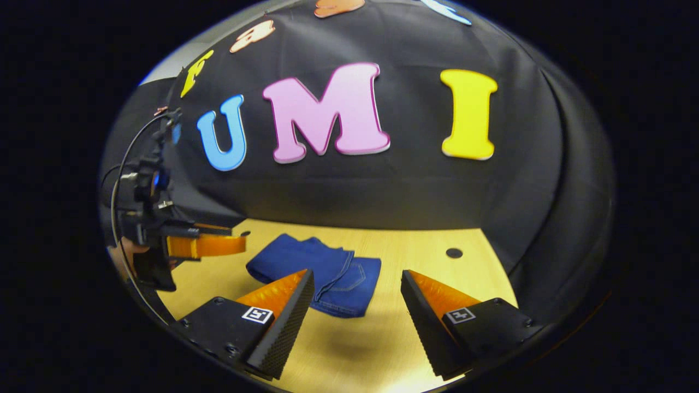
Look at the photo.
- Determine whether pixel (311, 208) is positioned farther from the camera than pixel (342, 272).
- Yes.
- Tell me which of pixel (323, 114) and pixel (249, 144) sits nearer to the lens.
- Of the two, pixel (323, 114) and pixel (249, 144), the one nearest the camera is pixel (323, 114).
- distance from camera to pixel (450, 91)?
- Relative to the camera, pixel (450, 91) sits at a depth of 31.6cm.
